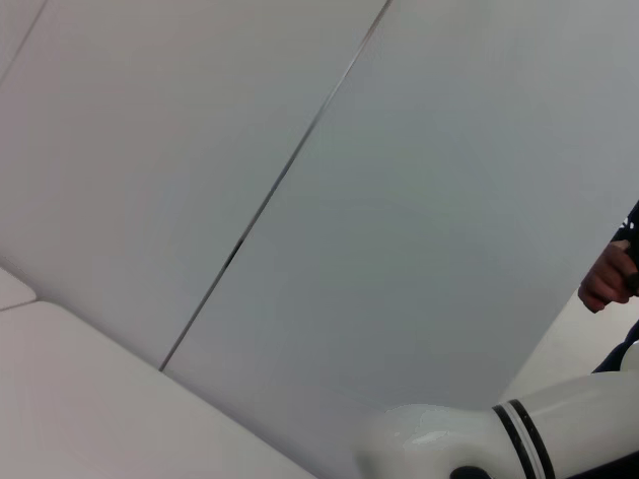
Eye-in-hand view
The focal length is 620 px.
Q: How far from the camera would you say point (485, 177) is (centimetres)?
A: 76.9 centimetres
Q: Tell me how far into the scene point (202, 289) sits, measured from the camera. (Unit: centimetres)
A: 81.0 centimetres
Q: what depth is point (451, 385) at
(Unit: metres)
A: 0.790 metres
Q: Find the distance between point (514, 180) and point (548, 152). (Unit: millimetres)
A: 51 millimetres
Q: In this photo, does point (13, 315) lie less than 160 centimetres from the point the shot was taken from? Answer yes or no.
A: yes
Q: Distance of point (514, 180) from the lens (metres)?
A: 0.767 metres
